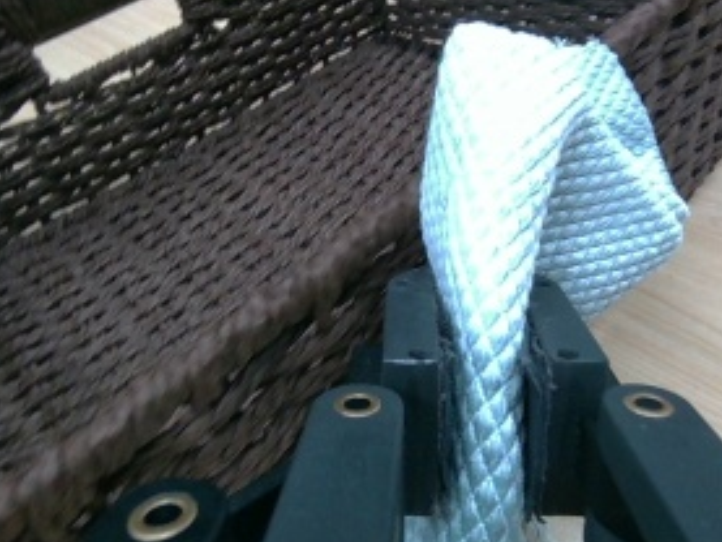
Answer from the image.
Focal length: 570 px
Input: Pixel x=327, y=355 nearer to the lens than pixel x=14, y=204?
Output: yes
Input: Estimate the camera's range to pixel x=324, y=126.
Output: 34.6 cm
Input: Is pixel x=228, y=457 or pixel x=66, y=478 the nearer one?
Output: pixel x=66, y=478
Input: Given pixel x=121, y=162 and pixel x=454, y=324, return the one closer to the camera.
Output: pixel x=454, y=324
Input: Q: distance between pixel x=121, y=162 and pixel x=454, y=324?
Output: 30.1 cm
